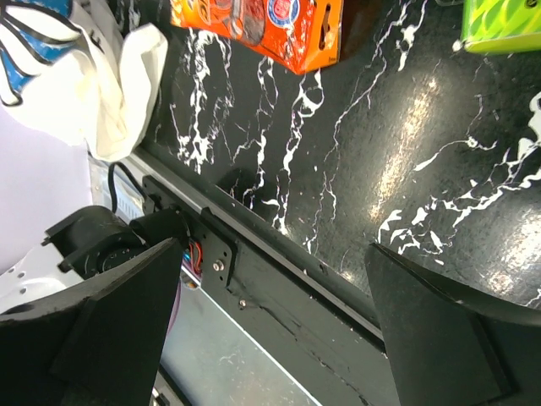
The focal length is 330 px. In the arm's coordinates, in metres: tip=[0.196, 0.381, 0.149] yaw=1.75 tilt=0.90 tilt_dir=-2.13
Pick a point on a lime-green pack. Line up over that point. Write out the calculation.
Lime-green pack: pixel (496, 25)
Where the gripper would land: (397, 190)
Offset right in the image ≈ 0.058 m
Offset up in the image ≈ 0.094 m
Image right, in the arm's axes = (cos(yaw), sin(yaw)) = (cos(1.75), sin(1.75)) = (-0.178, 0.984)
Image up, in the arm's axes = (-sin(yaw), cos(yaw)) = (-0.984, -0.178)
Move = offset right × image right + offset up × image up = 0.058 × (-0.178, 0.984) + 0.094 × (-0.984, -0.178) = (-0.103, 0.040) m
Goal = tip + move = (0.196, 0.381) + (-0.103, 0.040) = (0.093, 0.421) m
Length of the move = √((-0.103)² + 0.040²) = 0.110 m
Lined up before the move (within 0.02 m)? 0.110 ≥ 0.02, so no
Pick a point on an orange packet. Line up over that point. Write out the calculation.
Orange packet: pixel (293, 31)
Where the gripper would land: (397, 190)
Offset right in the image ≈ -0.076 m
Offset up in the image ≈ 0.111 m
Image right, in the arm's axes = (cos(yaw), sin(yaw)) = (cos(1.75), sin(1.75)) = (-0.178, 0.984)
Image up, in the arm's axes = (-sin(yaw), cos(yaw)) = (-0.984, -0.178)
Move = offset right × image right + offset up × image up = -0.076 × (-0.178, 0.984) + 0.111 × (-0.984, -0.178) = (-0.096, -0.095) m
Goal = tip + move = (0.196, 0.381) + (-0.096, -0.095) = (0.100, 0.286) m
Length of the move = √((-0.096)² + (-0.095)²) = 0.135 m
Lined up before the move (within 0.02 m)? 0.135 ≥ 0.02, so no
